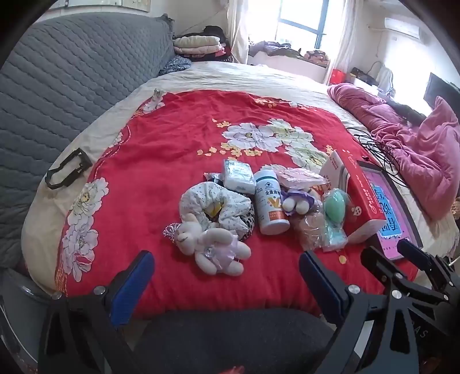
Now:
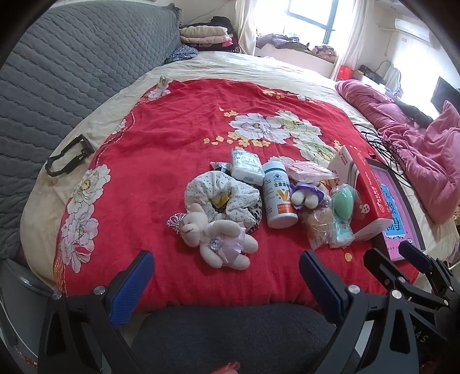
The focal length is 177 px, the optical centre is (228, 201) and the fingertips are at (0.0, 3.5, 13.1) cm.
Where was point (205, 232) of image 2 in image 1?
[199, 240]
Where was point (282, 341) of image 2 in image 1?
[278, 342]
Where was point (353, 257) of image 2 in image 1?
[347, 259]
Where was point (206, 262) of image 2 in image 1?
[201, 269]
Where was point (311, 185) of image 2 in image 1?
[301, 192]
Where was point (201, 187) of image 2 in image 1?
[194, 198]
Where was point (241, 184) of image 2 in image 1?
[232, 194]
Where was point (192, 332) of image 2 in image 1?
[190, 335]
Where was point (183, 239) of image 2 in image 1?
[179, 248]
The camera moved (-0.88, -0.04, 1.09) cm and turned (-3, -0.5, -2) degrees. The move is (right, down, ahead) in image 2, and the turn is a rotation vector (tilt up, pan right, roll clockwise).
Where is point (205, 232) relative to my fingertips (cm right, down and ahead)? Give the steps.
Same point in image 1: (199, 240)
Lens distortion: small
Without the rotation = (199, 240) rotated by (3, 0.5, 2) degrees = (200, 229)
Disparity in x = 200 - 205 = -5 px, too small to triangulate
Estimated depth: about 21.7 cm
Right of the camera = (x - centre x) * depth / focal length = (205 - 228) * 21.7 / 177 = -2.8 cm
Down from the camera = (y - centre y) * depth / focal length = (232 - 201) * 21.7 / 177 = 3.8 cm
Offset = (right, down, depth) - fingertips = (-2.8, 3.8, 21.7) - (0.0, 3.5, 13.1) = (-2.8, 0.3, 8.6) cm
Would the fingertips close on that exact spot? no
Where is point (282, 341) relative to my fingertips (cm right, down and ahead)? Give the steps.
Same point in image 1: (278, 342)
Lens distortion: too large to triangulate
Estimated depth: about 15.1 cm
Right of the camera: about 6.4 cm
Down from the camera: about 16.3 cm
Offset = (right, down, depth) - fingertips = (6.4, 16.3, 15.1) - (0.0, 3.5, 13.1) = (6.4, 12.8, 2.0) cm
Would the fingertips close on that exact spot? no
